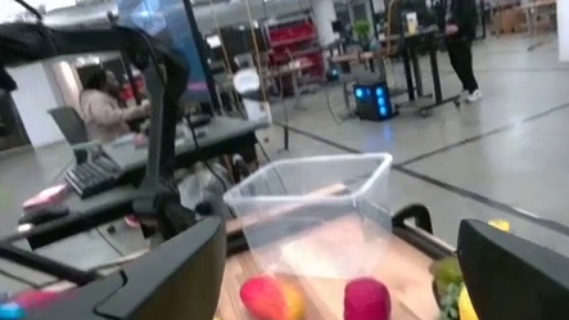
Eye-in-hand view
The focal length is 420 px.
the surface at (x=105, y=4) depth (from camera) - 5523 mm.
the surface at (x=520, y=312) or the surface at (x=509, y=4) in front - The surface at (x=520, y=312).
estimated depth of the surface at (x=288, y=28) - 5862 mm.
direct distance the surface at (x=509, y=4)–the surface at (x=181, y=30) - 6292 mm.
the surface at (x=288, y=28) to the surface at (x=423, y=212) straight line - 5461 mm.
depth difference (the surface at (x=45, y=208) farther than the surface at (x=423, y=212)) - 396 mm.
